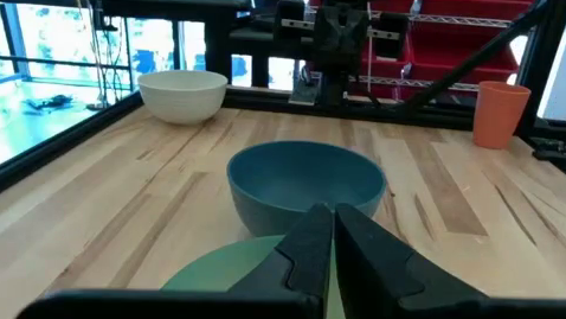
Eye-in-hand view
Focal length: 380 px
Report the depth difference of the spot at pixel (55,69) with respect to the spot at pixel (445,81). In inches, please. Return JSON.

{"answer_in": 110.8}

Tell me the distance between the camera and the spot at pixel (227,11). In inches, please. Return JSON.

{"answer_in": 41.3}

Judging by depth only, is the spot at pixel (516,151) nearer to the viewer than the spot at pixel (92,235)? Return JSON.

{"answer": false}

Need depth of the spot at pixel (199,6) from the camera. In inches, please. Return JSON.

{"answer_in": 41.6}

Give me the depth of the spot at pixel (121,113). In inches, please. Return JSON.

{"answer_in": 27.3}

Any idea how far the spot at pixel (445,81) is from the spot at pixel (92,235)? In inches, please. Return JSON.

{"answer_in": 25.3}

